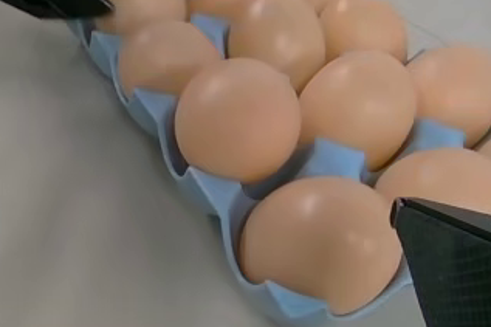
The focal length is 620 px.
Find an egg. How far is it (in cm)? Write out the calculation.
Pixel: (318, 237)
Opposite edges: (251, 211), (397, 267)
Span in the image = √((397 − 251)² + (267 − 211)²) = 156 px
Actual span ≈ 4.4 cm
Depth = focal length × actual span / span in the image = 620 × 4.4 / 156 = 17.5 cm
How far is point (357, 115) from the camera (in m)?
0.220
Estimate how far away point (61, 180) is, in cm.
23.5
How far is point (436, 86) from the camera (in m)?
0.240
